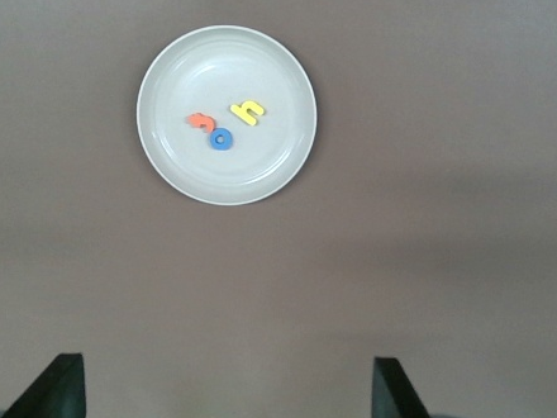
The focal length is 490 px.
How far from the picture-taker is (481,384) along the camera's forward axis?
0.669 meters

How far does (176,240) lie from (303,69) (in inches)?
10.10

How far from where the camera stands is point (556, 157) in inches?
22.71

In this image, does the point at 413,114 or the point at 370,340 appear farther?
the point at 370,340

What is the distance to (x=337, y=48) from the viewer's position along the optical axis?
0.538 m

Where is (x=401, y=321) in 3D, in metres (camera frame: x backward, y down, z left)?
(-0.640, 0.144, -0.158)

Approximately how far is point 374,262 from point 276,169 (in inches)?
6.78

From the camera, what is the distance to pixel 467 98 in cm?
55.5

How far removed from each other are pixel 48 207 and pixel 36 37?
0.199 meters

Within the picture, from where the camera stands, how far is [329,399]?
2.213 feet

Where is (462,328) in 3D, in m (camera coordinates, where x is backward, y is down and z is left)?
(-0.644, 0.154, -0.238)

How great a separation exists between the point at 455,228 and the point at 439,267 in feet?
0.176

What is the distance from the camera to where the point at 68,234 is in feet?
1.977

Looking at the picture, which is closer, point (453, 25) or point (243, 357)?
point (453, 25)

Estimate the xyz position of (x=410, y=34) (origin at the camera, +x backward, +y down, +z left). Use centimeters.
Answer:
(-53.4, -19.2, -14.5)

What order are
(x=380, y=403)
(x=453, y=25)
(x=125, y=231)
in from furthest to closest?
(x=125, y=231), (x=453, y=25), (x=380, y=403)

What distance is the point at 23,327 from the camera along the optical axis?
0.642 meters

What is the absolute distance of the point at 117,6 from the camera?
522 mm

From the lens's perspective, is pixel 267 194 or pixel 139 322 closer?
pixel 267 194

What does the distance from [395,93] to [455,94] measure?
0.068m

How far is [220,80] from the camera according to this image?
540mm

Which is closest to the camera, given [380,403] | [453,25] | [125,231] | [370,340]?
[380,403]

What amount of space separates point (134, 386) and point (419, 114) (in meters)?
0.512
